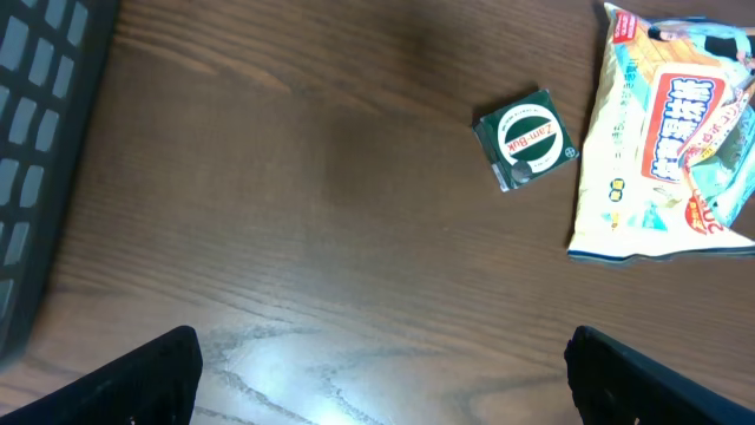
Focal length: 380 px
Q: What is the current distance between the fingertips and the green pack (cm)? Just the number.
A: 25.6
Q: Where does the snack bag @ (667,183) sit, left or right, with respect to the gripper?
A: right
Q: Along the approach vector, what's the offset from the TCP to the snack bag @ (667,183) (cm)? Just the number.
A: 20.6
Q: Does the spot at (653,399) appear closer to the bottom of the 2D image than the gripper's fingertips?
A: yes
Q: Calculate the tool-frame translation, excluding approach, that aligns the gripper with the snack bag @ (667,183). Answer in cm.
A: 22.4 right, 3.7 down
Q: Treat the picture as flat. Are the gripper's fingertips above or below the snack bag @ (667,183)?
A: below
